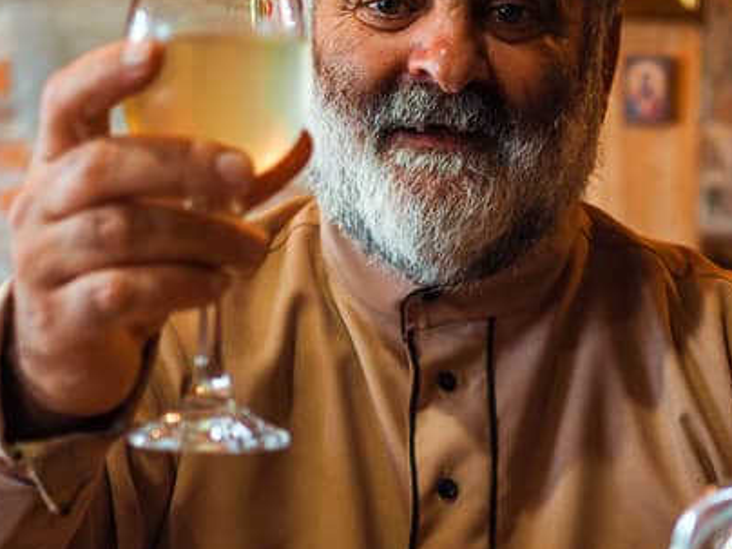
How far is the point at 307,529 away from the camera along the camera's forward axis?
54.3 inches

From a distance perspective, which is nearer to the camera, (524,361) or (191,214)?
(191,214)

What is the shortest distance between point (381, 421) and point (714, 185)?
2.41 m

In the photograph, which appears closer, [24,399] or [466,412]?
[24,399]

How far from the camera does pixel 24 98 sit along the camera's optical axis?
3.97 metres

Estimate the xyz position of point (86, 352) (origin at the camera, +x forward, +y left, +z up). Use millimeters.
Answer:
(941, 158, -45)

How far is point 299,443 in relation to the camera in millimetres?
1416

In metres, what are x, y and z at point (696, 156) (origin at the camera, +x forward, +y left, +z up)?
(3.66, -0.74, 0.26)

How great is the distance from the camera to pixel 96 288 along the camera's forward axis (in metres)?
0.90

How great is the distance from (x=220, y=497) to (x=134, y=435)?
0.50 meters

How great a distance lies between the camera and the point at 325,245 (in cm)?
153

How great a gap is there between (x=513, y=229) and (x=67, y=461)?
23.1 inches

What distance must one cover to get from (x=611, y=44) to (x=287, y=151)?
820mm

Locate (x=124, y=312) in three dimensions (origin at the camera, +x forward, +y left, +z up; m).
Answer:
(0.89, 0.13, -0.02)

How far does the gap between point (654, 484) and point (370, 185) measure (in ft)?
1.19

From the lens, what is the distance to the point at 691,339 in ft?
4.90

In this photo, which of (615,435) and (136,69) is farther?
(615,435)

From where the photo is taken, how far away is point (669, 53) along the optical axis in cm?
362

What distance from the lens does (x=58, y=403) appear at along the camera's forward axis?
97cm

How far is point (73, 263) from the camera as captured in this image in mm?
898

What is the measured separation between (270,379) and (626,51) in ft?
7.64
